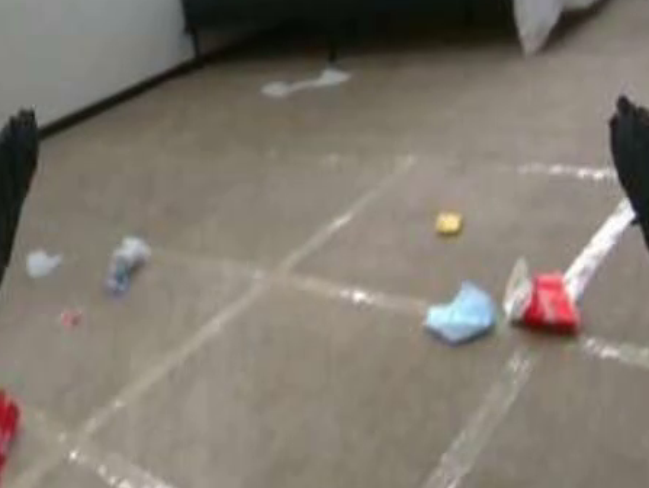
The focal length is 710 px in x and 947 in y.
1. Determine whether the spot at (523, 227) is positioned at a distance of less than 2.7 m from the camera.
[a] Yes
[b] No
[a] Yes
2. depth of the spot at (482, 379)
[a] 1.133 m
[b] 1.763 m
[a] 1.133 m
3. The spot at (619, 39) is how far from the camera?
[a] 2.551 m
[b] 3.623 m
[a] 2.551 m
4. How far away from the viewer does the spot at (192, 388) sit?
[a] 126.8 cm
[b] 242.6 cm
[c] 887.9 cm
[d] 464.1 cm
[a] 126.8 cm
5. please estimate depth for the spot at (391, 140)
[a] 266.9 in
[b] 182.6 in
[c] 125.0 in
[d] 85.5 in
[d] 85.5 in
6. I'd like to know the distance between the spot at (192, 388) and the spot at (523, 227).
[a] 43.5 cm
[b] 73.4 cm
[b] 73.4 cm
